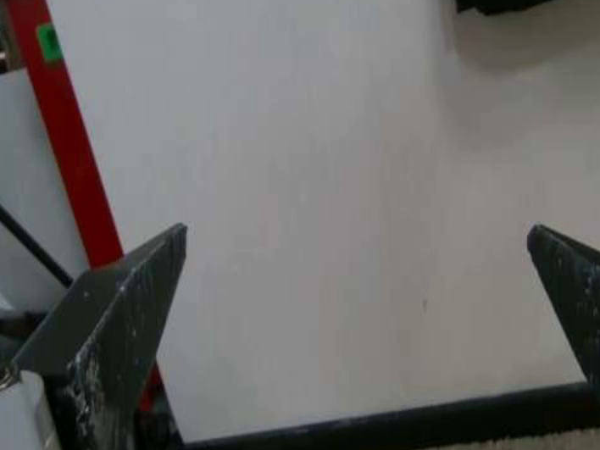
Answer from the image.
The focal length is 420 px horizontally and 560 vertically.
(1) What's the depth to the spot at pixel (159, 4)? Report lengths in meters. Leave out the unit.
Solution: 0.433
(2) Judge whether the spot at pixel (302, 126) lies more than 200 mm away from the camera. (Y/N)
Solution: Y.
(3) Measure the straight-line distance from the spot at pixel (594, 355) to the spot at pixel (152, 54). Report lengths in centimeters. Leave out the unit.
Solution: 45.2
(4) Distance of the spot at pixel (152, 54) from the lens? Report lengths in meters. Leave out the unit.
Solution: 0.450
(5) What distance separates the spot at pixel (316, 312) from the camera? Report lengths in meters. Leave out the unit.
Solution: 0.522
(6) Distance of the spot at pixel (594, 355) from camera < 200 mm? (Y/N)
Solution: Y.
